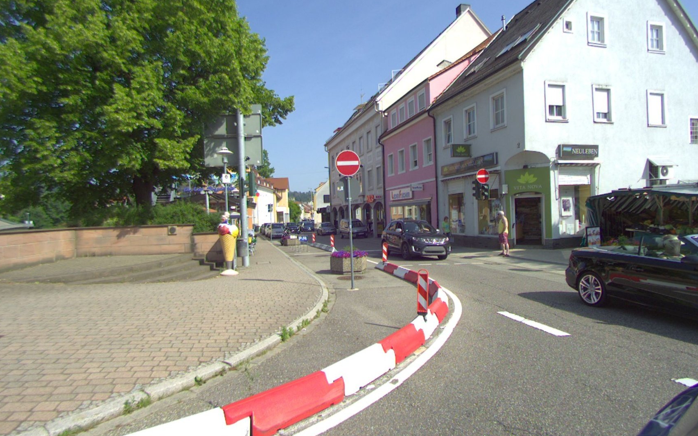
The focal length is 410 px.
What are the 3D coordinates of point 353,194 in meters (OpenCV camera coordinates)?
(0.48, -2.28, 40.33)

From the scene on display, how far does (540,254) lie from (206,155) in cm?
1332

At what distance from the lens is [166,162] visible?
40.4 feet

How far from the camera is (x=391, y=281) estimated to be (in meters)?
10.7

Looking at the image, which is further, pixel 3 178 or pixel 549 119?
pixel 549 119

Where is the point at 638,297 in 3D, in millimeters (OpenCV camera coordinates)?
(4679, 1244, 6710)

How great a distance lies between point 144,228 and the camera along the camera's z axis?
44.4ft

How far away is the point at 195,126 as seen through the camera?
14.0 meters

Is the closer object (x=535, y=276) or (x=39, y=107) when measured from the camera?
(x=535, y=276)

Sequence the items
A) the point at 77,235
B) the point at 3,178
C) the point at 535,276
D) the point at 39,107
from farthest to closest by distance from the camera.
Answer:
the point at 39,107, the point at 3,178, the point at 77,235, the point at 535,276

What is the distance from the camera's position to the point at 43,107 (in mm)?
15184

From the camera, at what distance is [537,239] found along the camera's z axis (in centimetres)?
2010

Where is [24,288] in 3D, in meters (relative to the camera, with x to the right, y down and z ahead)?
(-6.39, 1.34, 7.82)

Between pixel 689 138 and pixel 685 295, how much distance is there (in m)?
18.3

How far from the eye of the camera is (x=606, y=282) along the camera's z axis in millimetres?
7360

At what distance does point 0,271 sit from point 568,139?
64.7 ft

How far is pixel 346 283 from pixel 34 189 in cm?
1316

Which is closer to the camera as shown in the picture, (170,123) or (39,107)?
(170,123)

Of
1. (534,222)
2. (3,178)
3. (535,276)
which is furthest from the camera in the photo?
(534,222)

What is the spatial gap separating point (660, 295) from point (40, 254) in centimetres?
1435

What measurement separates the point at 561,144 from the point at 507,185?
262 centimetres

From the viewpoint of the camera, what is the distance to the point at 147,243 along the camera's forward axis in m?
13.6

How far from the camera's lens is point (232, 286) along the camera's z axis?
30.8 feet
